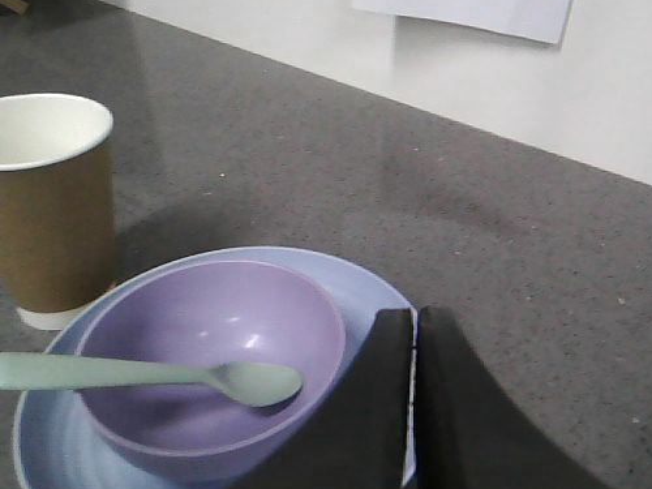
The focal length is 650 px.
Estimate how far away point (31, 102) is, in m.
0.404
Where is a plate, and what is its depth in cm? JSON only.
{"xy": [76, 483], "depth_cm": 32.4}
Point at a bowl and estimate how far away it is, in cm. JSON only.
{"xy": [213, 312], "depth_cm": 40.3}
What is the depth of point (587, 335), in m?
0.463
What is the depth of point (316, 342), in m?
0.385
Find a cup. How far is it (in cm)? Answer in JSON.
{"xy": [56, 188], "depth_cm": 35.8}
